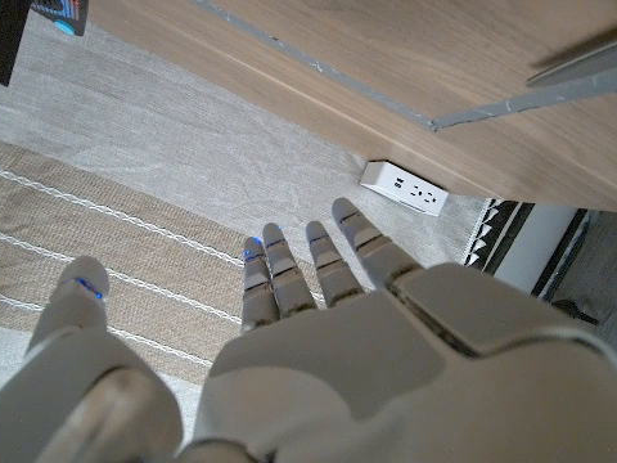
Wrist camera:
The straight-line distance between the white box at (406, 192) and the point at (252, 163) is 28.9 centimeters.
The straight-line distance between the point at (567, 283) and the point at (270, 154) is 166.9 centimeters.
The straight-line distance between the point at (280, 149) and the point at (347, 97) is 24.1 centimeters.
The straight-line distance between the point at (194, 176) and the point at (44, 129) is 27.6 centimeters.
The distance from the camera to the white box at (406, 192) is 55.6 centimeters.
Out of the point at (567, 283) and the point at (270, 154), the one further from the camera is the point at (567, 283).
